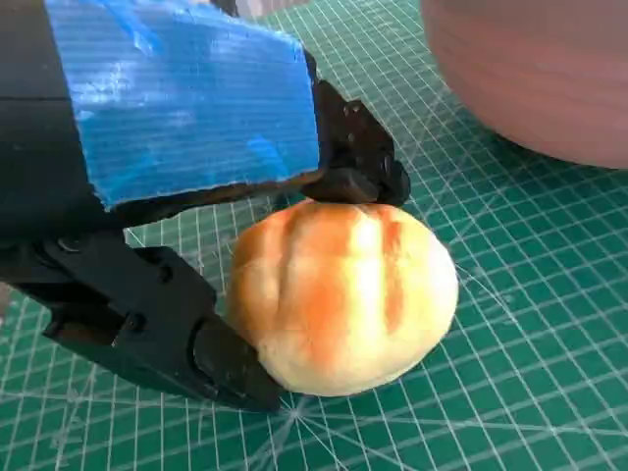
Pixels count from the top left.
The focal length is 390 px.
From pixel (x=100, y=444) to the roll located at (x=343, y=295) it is 11 centimetres.
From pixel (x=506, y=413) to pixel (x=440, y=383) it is 2 centimetres.
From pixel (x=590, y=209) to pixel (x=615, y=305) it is 5 centimetres.
